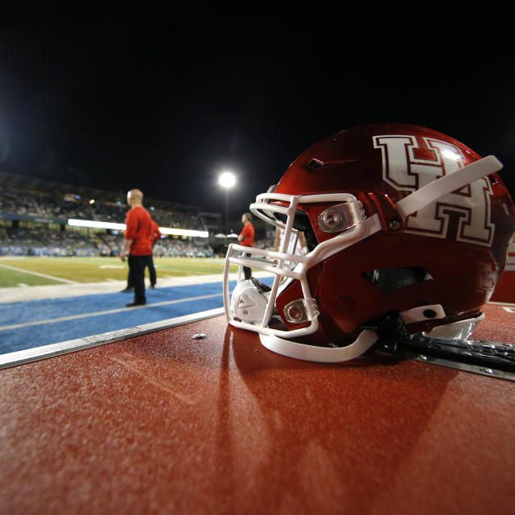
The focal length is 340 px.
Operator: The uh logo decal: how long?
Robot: About 0.149 m, I think.
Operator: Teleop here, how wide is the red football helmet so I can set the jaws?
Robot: Probably around 0.226 m.
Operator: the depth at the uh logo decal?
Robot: Maybe 0.337 m.
